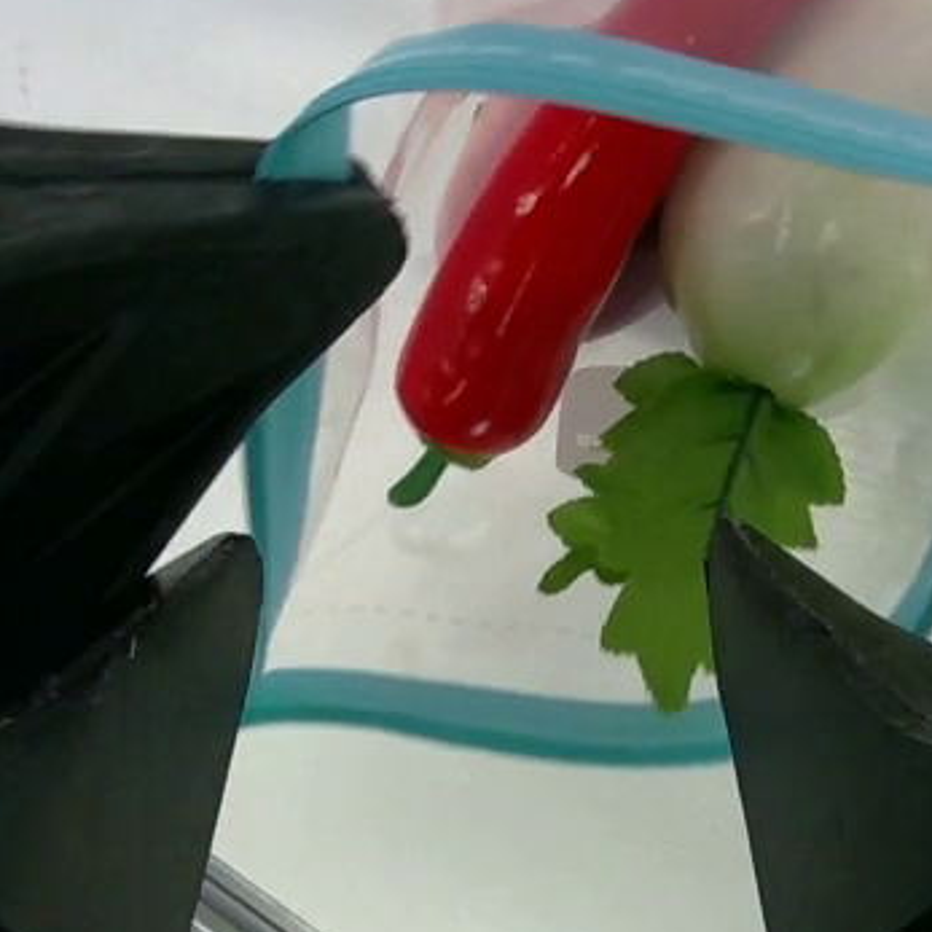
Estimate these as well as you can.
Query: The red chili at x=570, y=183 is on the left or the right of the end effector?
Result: Right, as far as I can tell.
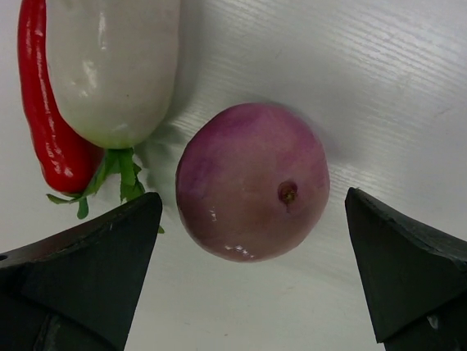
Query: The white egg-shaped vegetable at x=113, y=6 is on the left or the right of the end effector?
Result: Left, as far as I can tell.
